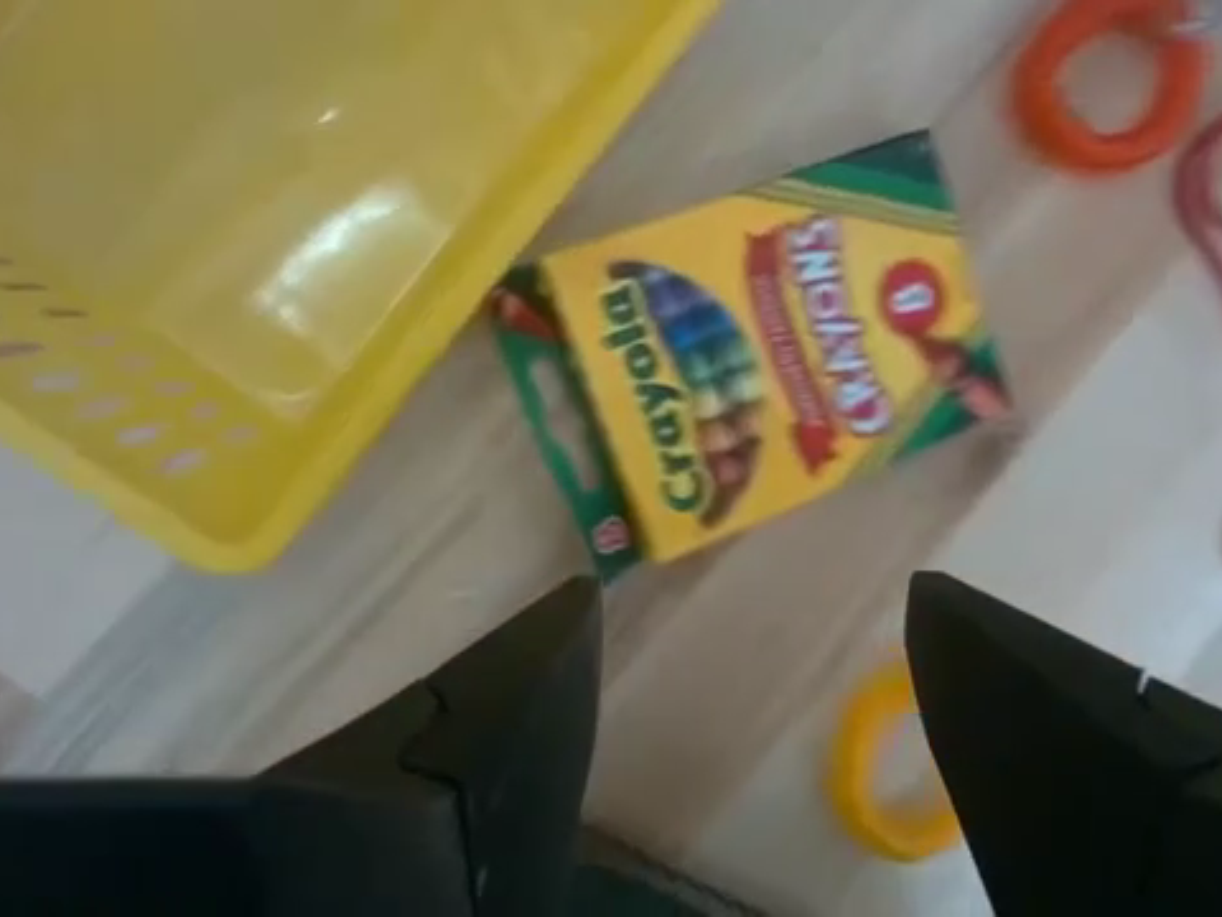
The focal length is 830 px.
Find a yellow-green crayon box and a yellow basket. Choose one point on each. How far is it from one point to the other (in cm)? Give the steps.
Yellow-green crayon box: pixel (747, 357), depth ≈ 17.9 cm
Yellow basket: pixel (253, 207), depth ≈ 16.2 cm
Offset across the image ≈ 10.3 cm
Depth offset = 17.9 − 16.2 = 1.7 cm
Total distance = √(offset across the image² + depth offset²) = √(10.3² + 1.7²) = 10.4 cm
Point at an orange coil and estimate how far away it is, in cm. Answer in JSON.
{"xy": [1113, 75], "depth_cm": 21.5}
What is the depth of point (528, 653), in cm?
7.9
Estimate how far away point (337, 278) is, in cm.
16.7
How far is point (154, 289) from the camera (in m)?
0.158
